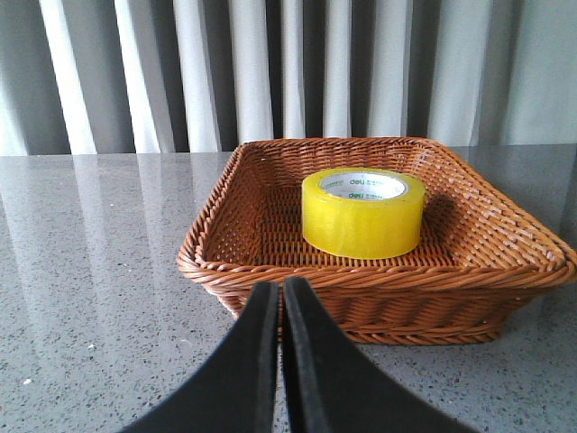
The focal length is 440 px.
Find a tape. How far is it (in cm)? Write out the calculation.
Pixel: (361, 212)
Endpoints: (302, 213), (421, 213)
Apparent span = 421 - 302 = 119 px
Physical span ≈ 10.4 cm
Distance from the camera = focal length * physical span / apparent span = 440 * 10.4 / 119 = 38.5 cm
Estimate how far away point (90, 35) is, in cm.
72.3
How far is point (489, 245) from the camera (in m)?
0.341
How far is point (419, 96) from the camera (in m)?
0.778
